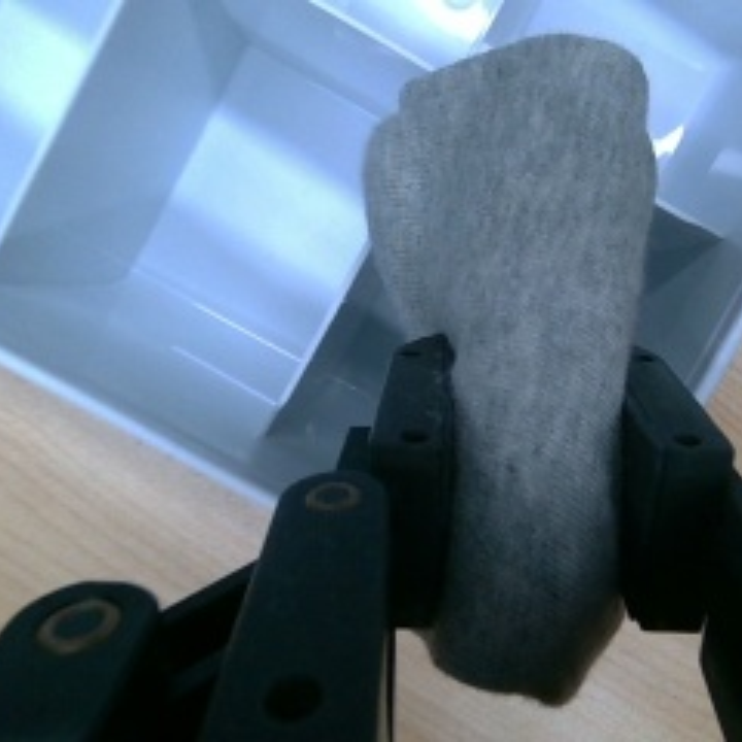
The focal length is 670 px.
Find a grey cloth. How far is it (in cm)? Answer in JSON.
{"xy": [508, 156], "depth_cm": 8.4}
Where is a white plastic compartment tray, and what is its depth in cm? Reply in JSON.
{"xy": [88, 156], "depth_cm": 13.8}
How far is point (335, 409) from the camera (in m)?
0.17
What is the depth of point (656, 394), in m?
0.09
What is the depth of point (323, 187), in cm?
18.0
